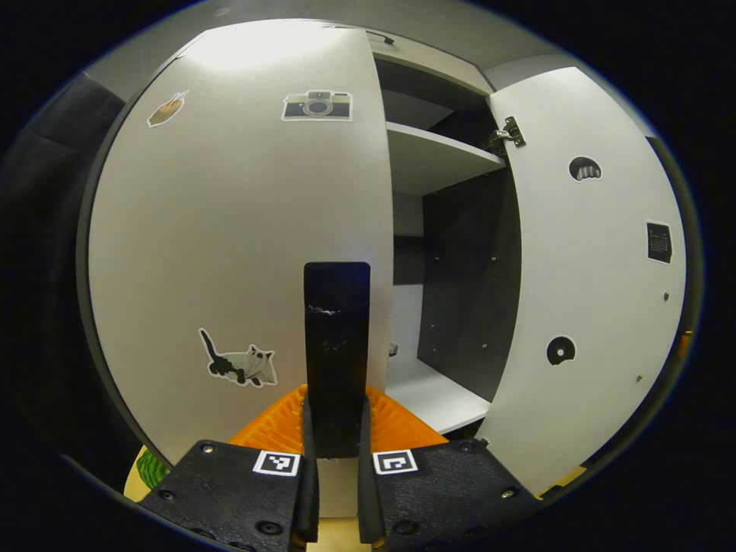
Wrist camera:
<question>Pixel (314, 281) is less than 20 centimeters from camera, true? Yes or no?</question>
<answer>Yes</answer>
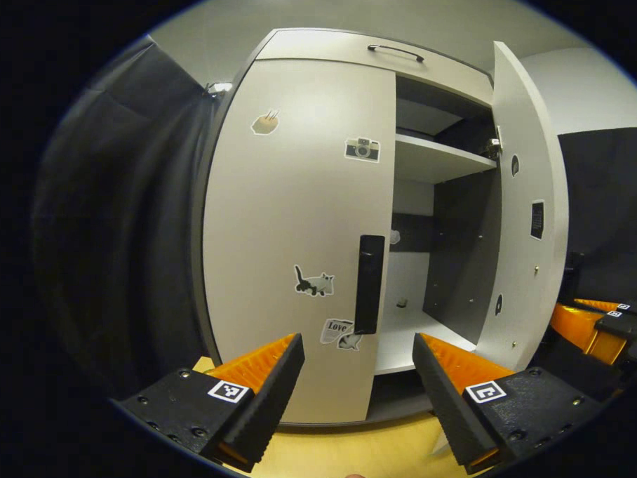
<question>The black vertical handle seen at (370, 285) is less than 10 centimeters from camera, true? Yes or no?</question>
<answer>No</answer>
